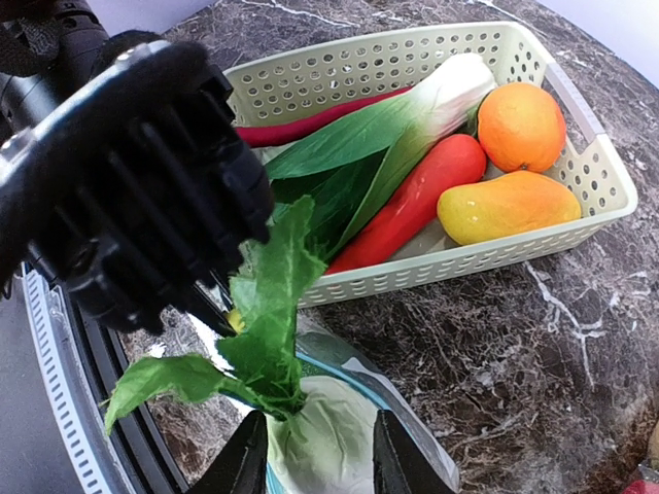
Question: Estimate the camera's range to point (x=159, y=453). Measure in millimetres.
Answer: approx. 247 millimeters

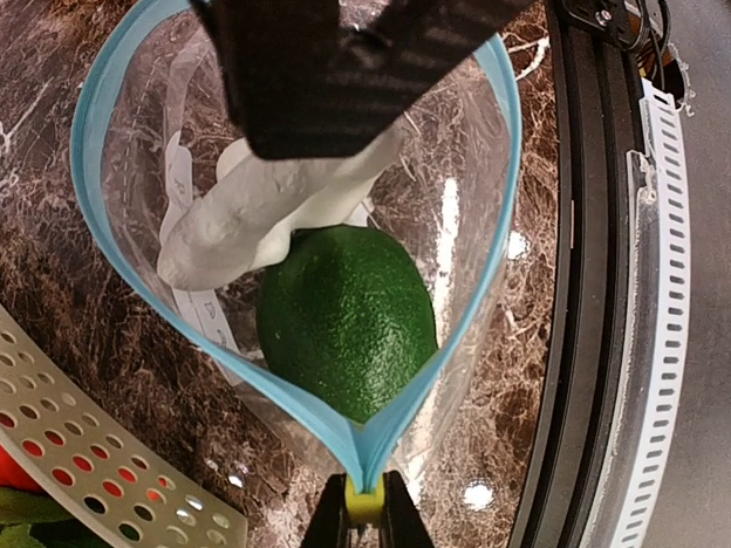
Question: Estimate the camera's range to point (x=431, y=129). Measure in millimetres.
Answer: approx. 201 millimeters

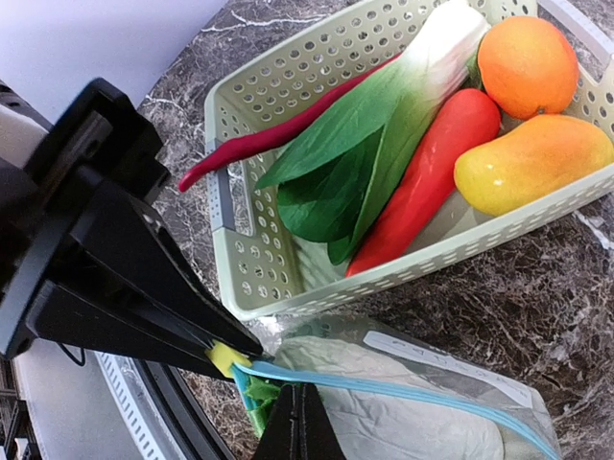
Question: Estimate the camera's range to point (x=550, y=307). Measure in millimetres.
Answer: approx. 171 millimeters

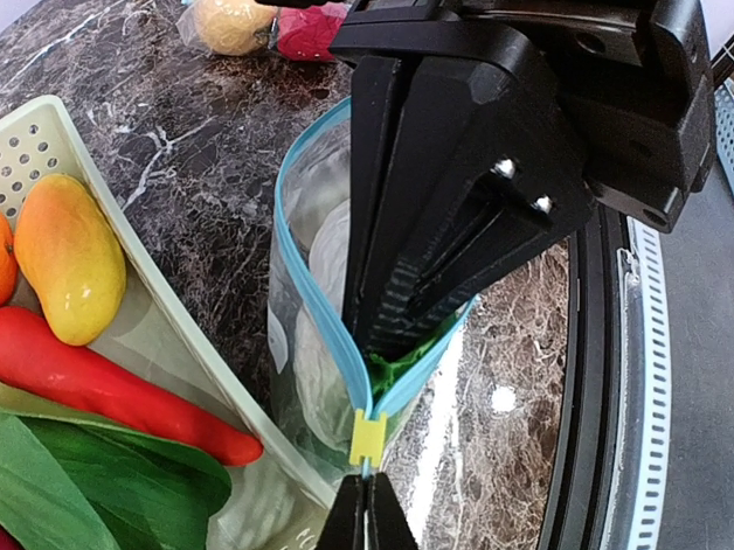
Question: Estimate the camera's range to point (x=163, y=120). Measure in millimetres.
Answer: approx. 278 millimeters

